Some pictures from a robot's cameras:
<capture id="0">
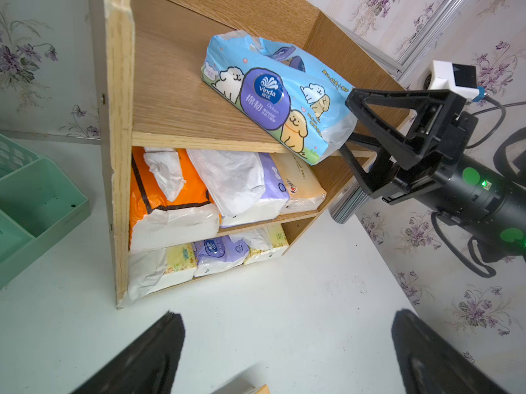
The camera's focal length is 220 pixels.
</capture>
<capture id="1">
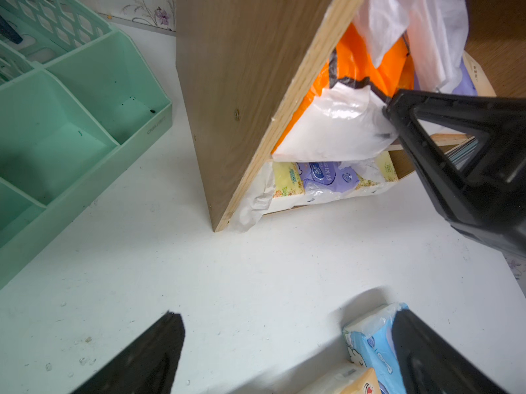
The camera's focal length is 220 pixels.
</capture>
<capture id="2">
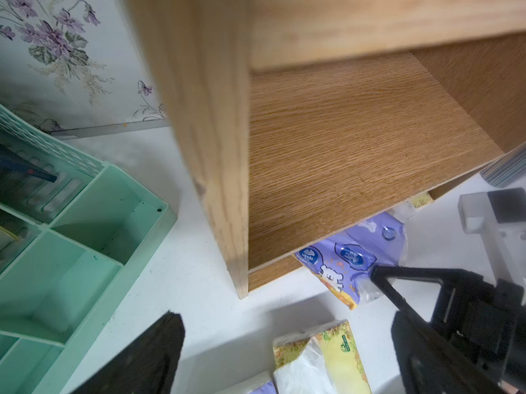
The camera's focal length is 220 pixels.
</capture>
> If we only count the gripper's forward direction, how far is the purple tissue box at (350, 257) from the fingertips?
That'd be 134mm.
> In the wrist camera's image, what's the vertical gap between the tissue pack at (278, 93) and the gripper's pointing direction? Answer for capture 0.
About 74mm up.
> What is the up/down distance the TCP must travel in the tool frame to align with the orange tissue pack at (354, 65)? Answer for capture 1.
Roughly 93mm up.
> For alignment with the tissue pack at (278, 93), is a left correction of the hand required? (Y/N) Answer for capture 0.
Y
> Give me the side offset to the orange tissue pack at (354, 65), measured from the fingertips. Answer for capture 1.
Close to 38mm right.
